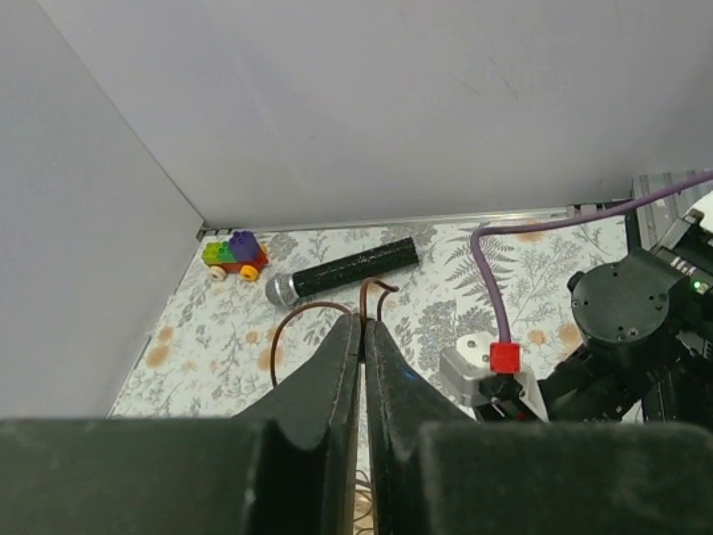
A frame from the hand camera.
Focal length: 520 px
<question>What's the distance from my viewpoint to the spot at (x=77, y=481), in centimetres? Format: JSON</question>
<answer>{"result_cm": 3.2}</answer>
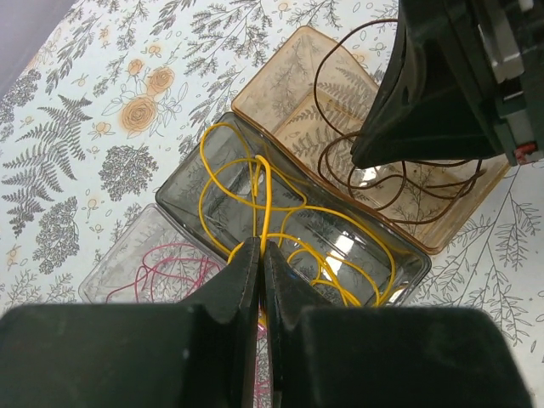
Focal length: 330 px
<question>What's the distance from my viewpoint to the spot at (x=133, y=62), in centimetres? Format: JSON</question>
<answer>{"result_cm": 34.9}</answer>
